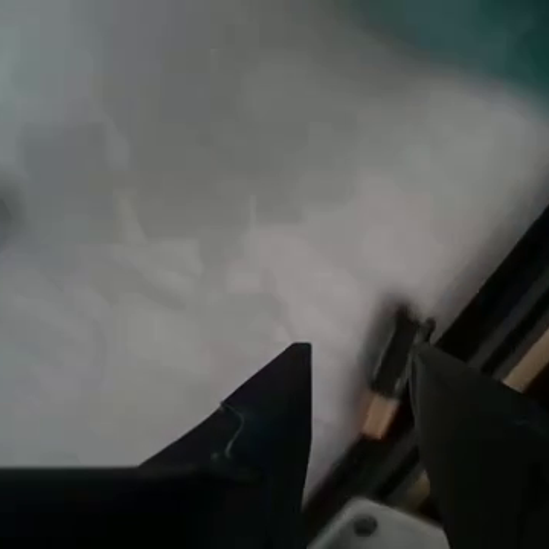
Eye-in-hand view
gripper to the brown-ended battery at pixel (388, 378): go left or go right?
Right.
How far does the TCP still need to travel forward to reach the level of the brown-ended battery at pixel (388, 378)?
0.062 meters.
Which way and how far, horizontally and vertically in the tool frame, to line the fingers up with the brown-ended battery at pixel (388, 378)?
Right: 0.017 meters; down: 0.043 meters.
